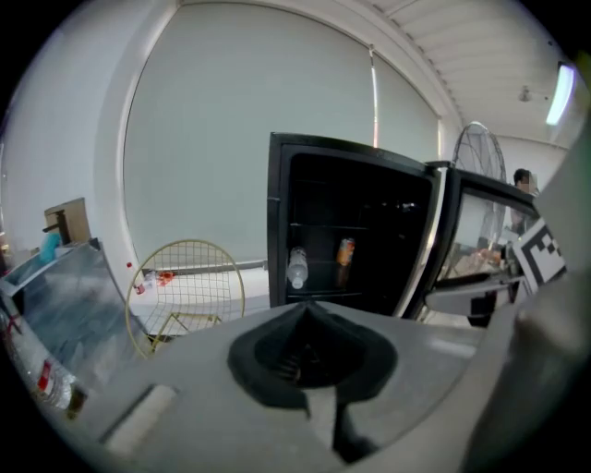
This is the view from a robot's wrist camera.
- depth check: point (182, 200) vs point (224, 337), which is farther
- Point (182, 200).
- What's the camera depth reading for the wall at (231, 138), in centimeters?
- Approx. 60.3 cm.
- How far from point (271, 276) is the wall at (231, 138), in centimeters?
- Approx. 76.7 cm.
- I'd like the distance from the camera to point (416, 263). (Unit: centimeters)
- Approx. 27.4 cm.
